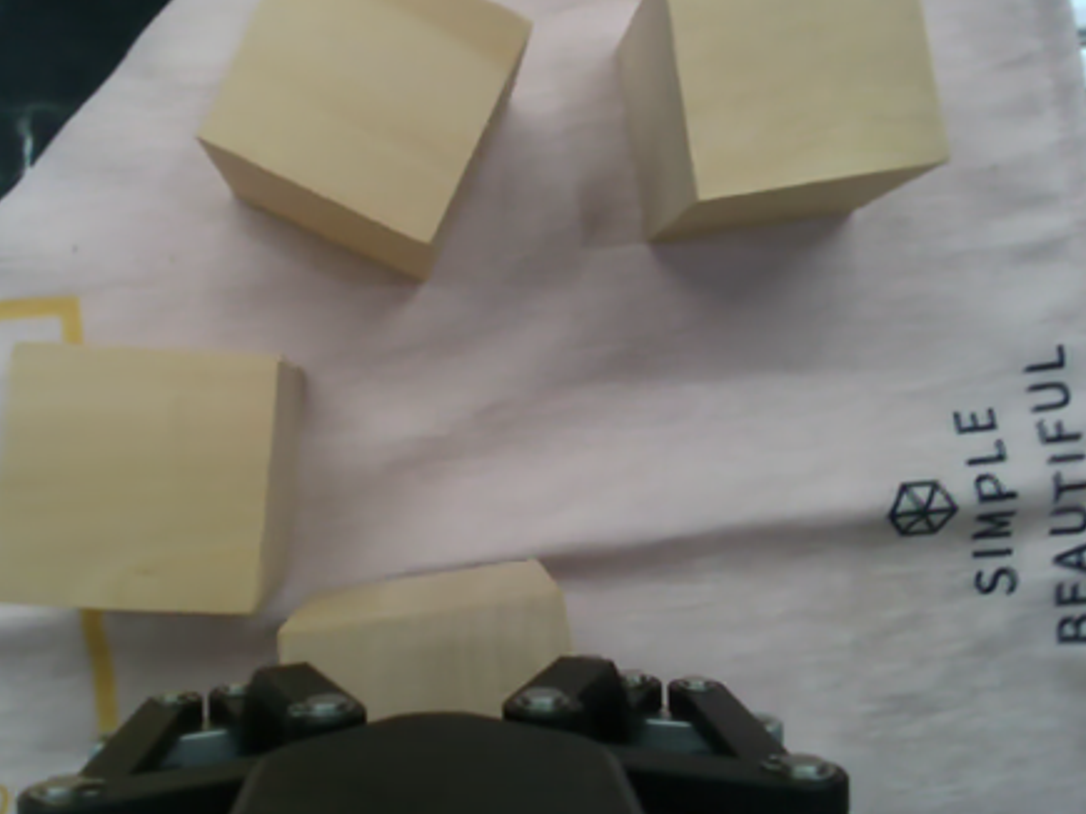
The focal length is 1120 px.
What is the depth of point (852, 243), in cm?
32.1
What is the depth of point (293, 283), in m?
0.316
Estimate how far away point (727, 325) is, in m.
0.318
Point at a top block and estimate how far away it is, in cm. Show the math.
Position in the image: (777, 76)
Endpoints: (628, 106), (928, 56)
Apparent size = sqrt((928 - 628)**2 + (106 - 56)**2) = 304 px
True size ~ 7.5 cm
Distance from the camera = focal length * true size / apparent size = 1120 * 7.5 / 304 = 27.6 cm
